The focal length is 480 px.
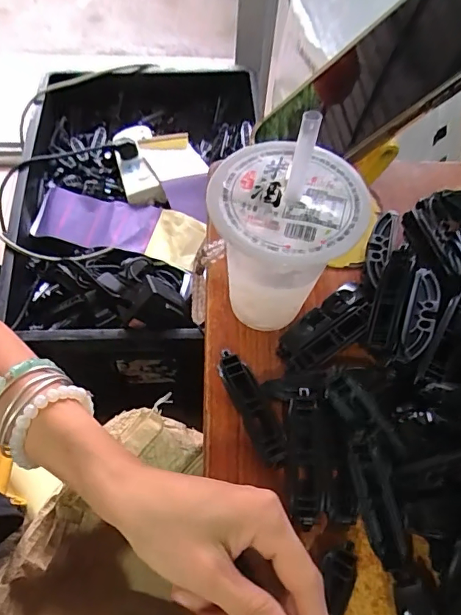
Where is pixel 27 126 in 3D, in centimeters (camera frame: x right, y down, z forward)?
(-38.5, -32.9, 94.3)

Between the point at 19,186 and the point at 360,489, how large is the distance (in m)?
0.783

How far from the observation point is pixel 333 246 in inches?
10.18

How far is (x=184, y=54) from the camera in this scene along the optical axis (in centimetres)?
162.9

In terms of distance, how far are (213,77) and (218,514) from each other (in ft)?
3.055

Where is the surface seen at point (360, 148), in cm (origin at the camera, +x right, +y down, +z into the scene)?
(7.4, -8.9, 30.4)

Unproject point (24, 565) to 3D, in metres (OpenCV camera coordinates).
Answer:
(-0.195, 0.244, 0.404)

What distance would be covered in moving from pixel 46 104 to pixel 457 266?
0.876 meters

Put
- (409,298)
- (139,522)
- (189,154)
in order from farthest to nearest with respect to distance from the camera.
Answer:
(189,154)
(409,298)
(139,522)

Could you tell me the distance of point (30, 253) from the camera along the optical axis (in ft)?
2.468

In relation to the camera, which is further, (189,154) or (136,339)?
(189,154)

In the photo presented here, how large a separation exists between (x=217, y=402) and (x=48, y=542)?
0.848ft

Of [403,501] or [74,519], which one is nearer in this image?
[403,501]

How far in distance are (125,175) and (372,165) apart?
0.619 meters

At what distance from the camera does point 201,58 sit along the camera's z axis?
161.5 cm

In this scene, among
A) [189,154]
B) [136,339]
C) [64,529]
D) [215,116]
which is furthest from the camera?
[215,116]

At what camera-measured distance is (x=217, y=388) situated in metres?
0.316

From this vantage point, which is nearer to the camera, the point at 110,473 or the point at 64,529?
the point at 110,473

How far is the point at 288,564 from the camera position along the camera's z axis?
0.677 feet

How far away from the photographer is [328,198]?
0.908ft

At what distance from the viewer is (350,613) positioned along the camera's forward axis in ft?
0.810

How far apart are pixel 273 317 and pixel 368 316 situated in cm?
6.6

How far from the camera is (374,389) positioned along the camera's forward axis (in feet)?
1.020
